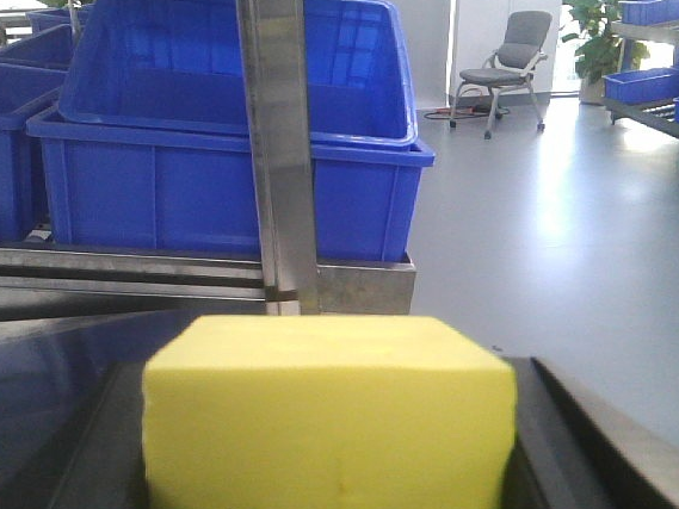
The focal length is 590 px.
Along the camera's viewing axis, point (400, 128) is 0.741 meters out.
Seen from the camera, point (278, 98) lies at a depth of 0.578 meters.
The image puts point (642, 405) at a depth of 1.591 meters.
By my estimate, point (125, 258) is 0.684 meters from the camera.
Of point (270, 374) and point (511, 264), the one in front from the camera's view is point (270, 374).
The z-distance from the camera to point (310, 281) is 0.666 meters.
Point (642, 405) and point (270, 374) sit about 1.749 meters from each other.
